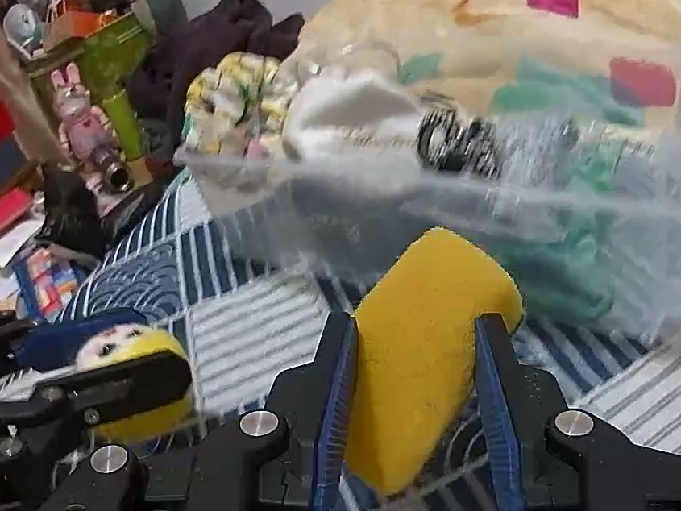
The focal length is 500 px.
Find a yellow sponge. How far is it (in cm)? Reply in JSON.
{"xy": [417, 317], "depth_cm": 11.9}
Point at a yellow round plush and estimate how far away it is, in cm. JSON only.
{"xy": [126, 342], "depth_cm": 13.5}
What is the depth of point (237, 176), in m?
0.221
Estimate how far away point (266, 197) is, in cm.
22.2
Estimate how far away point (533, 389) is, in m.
0.088
